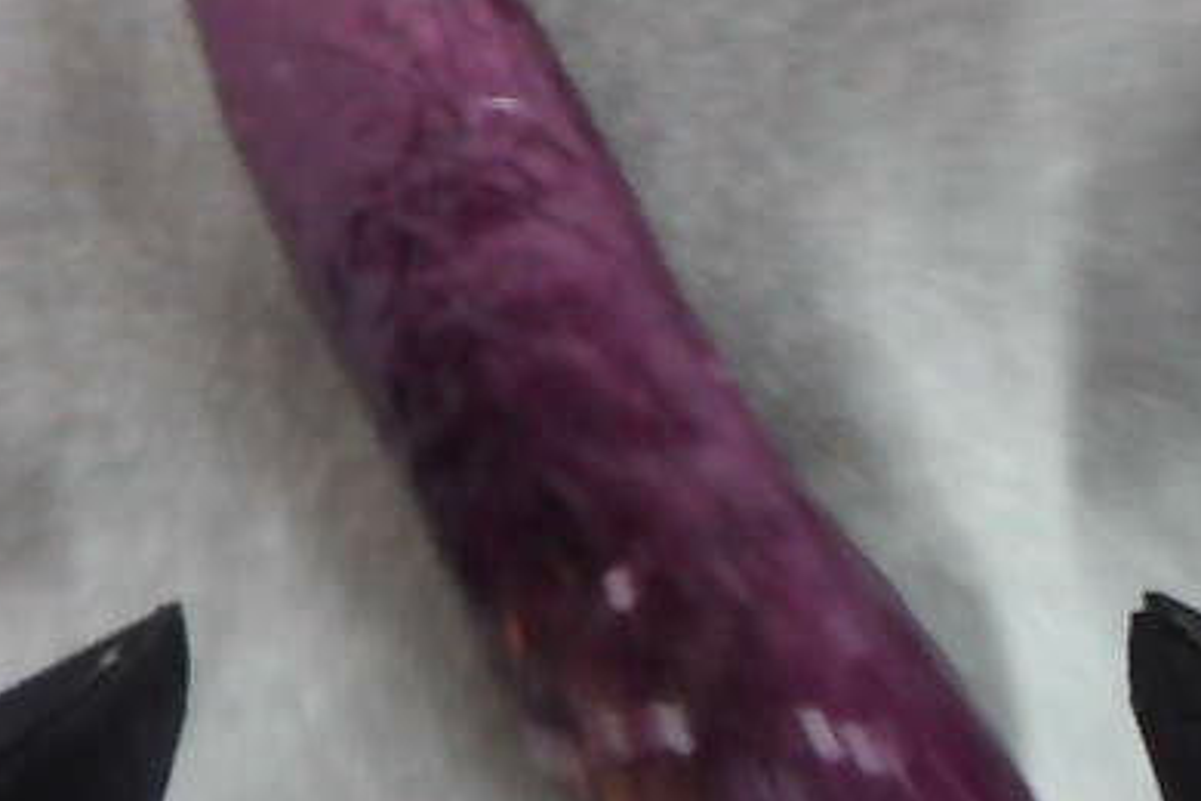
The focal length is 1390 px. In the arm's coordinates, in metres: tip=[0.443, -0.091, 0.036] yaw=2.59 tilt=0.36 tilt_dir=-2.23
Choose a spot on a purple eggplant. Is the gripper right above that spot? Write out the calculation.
Purple eggplant: at (577, 392)
Spot straight below the gripper: (663, 648)
Error right in the image ~ -0.008 m
Error up in the image ~ 0.024 m
Image right, in the arm's axes = (cos(yaw), sin(yaw)) = (cos(2.59), sin(2.59)) = (-0.852, 0.524)
Image up, in the arm's axes = (-sin(yaw), cos(yaw)) = (-0.524, -0.852)
Move = error right * image right + error up * image up = -0.008 * (-0.852, 0.524) + 0.024 * (-0.524, -0.852) = (-0.006, -0.025) m
New position = tip + move = (0.443, -0.091) + (-0.006, -0.025) = (0.437, -0.116) m
Distance to move = sqrt((-0.006)**2 + (-0.025)**2) = 0.026 m
Lined up (within 0.02 m)? 0.026 >= 0.02, so no
